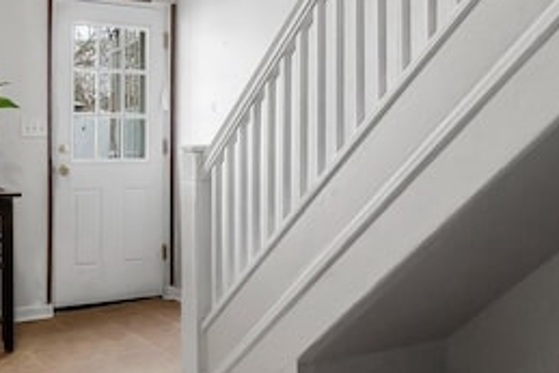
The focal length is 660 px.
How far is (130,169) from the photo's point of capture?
14.6 ft

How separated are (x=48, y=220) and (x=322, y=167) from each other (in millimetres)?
2448

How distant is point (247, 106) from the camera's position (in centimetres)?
250

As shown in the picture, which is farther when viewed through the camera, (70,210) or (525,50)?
(70,210)

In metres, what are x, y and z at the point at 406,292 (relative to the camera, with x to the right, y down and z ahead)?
(0.38, 0.33, 2.28)

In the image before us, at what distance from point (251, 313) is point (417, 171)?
3.08 ft

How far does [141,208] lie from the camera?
4.54 meters

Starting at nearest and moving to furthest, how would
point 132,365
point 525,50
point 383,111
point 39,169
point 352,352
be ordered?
1. point 525,50
2. point 383,111
3. point 352,352
4. point 132,365
5. point 39,169

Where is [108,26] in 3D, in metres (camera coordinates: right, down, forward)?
(-1.16, -1.09, 4.30)

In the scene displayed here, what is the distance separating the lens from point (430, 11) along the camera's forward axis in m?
1.93

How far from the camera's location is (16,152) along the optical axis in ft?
12.8

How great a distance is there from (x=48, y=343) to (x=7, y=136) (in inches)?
50.7

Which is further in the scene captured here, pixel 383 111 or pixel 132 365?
pixel 132 365

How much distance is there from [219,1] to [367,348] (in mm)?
2524

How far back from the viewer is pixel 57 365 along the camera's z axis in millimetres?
3229

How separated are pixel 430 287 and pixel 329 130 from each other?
2.00 ft

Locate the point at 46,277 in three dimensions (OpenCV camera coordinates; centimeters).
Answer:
(-150, 59, 409)

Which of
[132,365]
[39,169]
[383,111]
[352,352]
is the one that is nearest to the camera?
[383,111]

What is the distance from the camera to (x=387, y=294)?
2211 millimetres

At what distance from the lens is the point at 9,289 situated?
10.8ft

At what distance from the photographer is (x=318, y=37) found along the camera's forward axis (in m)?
2.21

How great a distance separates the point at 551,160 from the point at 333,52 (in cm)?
69

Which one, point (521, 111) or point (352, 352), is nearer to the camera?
point (521, 111)
